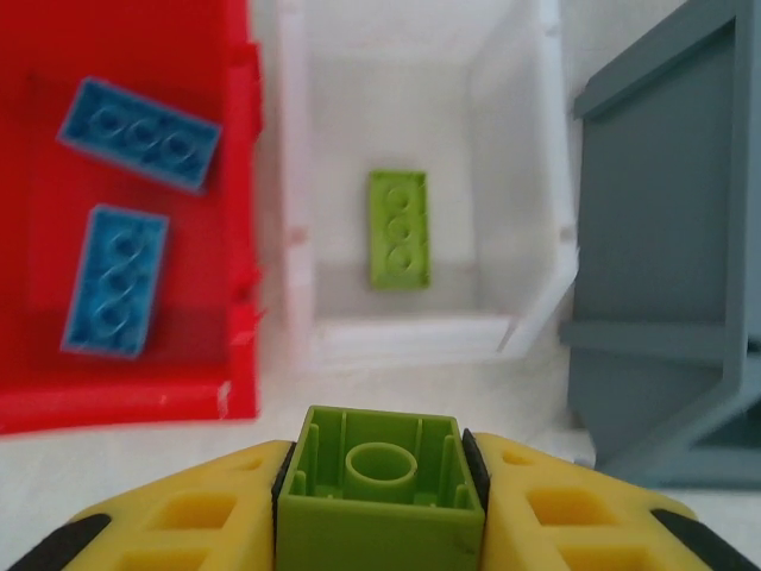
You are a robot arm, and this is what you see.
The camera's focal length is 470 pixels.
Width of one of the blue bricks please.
0.033 meters.

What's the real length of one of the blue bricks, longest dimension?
0.065 meters.

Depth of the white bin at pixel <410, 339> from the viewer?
0.216 meters.

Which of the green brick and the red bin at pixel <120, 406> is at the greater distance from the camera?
The red bin.

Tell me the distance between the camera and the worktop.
0.227 meters.

